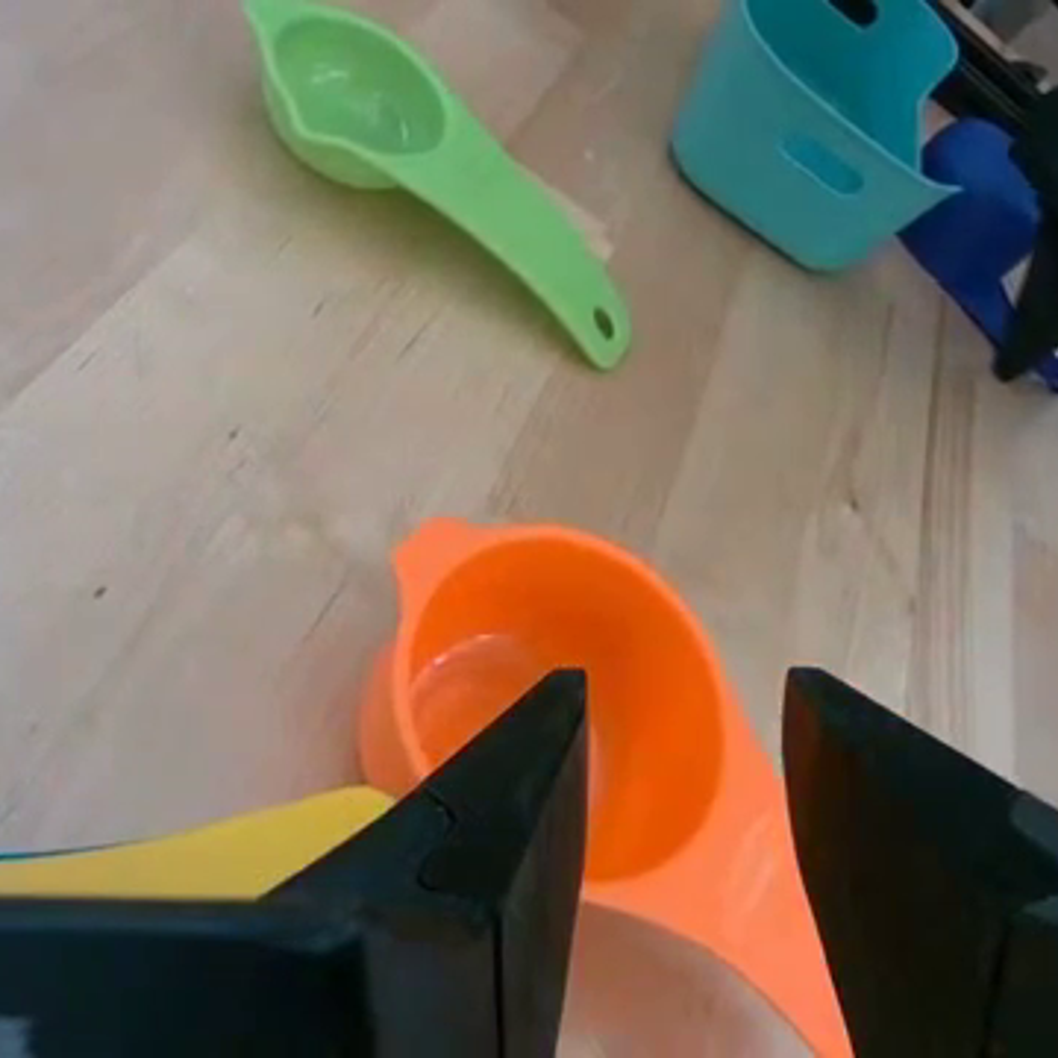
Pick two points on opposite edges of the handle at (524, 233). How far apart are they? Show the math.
Physical size ≈ 7.7 cm
Endpoints: (437, 150), (630, 335)
Size in pixels = √((630 - 437)² + (335 - 150)²) = 267 px
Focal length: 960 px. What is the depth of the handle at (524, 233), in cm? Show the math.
Depth = focal length · physical size / size in pixels = 960 · 7.7 / 267 = 27.7 cm
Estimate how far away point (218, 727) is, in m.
0.180
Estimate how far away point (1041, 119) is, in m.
0.339
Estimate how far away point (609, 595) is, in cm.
20.3
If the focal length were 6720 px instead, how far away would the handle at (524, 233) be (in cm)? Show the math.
Depth = focal length · physical size / size in pixels = 6720 · 7.7 / 267 = 193.8 cm
